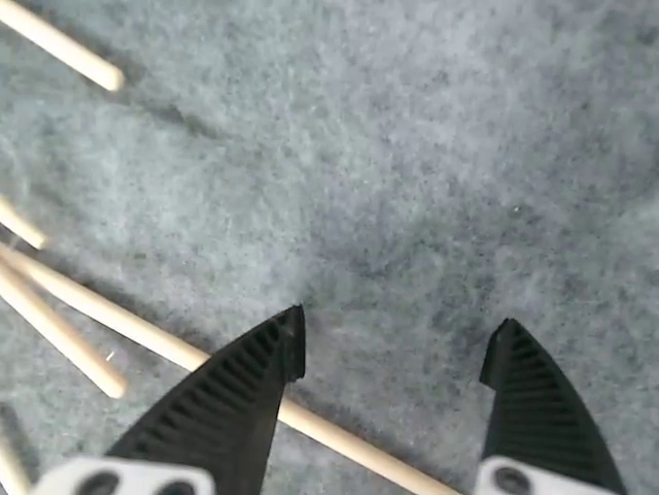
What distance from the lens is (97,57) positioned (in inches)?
4.63

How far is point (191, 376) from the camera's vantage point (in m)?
0.09

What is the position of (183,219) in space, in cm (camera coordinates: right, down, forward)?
(-4.1, -0.8, 12.4)

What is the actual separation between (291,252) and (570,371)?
83 millimetres

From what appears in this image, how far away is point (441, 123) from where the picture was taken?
12.0 centimetres

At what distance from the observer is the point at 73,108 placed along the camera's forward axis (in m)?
0.12

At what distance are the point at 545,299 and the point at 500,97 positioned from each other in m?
0.05

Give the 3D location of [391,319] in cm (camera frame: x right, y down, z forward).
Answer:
(1.4, 1.9, 12.7)

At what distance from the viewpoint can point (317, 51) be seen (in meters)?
0.12

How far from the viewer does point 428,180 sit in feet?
0.40

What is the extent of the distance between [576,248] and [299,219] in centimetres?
7.4

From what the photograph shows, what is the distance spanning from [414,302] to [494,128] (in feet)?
0.16

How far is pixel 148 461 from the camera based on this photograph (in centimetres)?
7.8

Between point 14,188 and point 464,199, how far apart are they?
11.9 cm

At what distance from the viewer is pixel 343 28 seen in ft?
0.38

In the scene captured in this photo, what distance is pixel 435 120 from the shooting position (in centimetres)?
12.0

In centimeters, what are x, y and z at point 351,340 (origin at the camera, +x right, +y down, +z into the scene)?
(0.3, 2.6, 12.8)

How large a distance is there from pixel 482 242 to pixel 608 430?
0.07m
